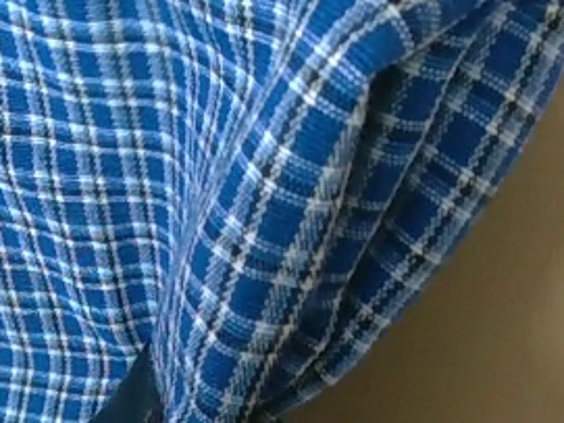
So how far is pixel (136, 19) from pixel (200, 90)? Give it in metres. Return JSON.
Answer:
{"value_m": 0.017}
So how far is pixel (404, 161) from pixel (275, 167)? Give it in metres. Return JSON.
Answer:
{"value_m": 0.016}
So how far is pixel (30, 274) from pixel (200, 23)? Give it in metres. Return JSON.
Answer:
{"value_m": 0.063}
Does pixel (200, 90) lie beyond 0.2 m of the camera? Return JSON.
Answer:
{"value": false}
